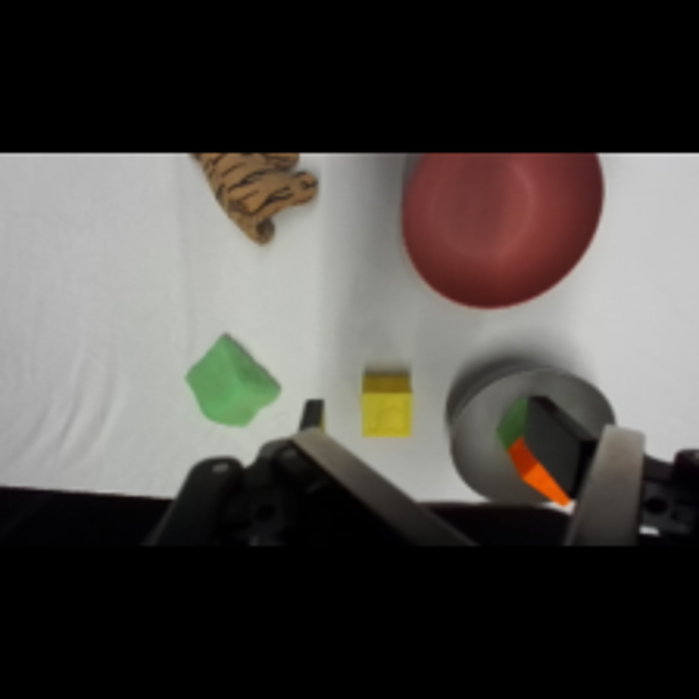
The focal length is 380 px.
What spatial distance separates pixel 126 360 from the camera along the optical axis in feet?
1.555

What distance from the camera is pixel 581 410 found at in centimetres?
44.2

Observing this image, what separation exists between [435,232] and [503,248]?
0.247 feet

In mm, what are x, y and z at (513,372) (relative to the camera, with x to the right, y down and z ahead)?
(174, 20, 406)

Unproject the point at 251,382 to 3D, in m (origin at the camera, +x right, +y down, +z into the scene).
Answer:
(-0.114, 0.032, 0.432)

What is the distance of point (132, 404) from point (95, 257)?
7.42 inches

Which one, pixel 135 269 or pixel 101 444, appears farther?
pixel 101 444

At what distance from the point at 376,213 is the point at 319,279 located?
0.093m

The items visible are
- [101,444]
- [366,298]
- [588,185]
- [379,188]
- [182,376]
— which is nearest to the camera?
[588,185]

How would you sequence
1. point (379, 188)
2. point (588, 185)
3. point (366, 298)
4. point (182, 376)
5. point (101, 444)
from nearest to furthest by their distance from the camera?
point (588, 185), point (379, 188), point (366, 298), point (182, 376), point (101, 444)

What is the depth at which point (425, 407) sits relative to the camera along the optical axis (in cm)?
47.8

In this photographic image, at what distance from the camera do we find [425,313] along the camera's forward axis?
1.428 ft

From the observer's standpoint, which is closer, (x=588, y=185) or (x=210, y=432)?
(x=588, y=185)

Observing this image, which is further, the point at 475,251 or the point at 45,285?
the point at 45,285

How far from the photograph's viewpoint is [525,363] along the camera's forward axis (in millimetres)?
442

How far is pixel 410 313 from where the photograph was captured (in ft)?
1.431

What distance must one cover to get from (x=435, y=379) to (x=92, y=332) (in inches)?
16.73

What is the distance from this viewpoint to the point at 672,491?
0.097m

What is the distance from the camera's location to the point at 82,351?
0.472m

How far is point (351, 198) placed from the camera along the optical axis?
39.4 cm

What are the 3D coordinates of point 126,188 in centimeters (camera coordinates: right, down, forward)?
(-23.9, -17.7, 40.2)

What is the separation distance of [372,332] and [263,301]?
0.435 ft

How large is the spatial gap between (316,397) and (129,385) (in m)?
0.242
